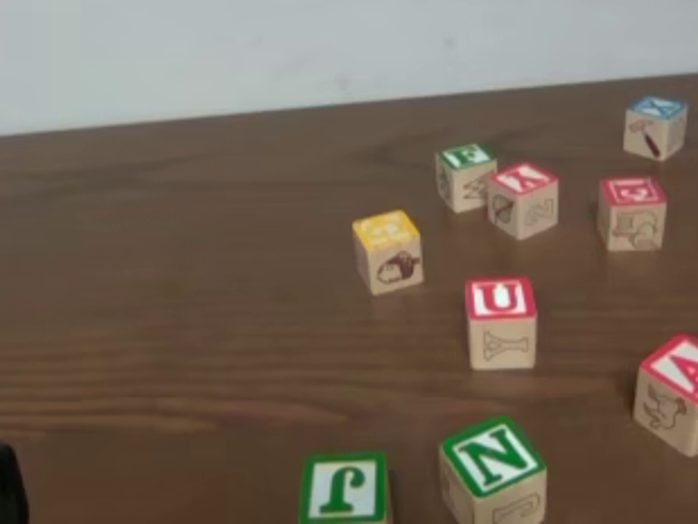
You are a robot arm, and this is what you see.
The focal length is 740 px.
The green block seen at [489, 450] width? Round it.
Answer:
I'd estimate 0.03 m.
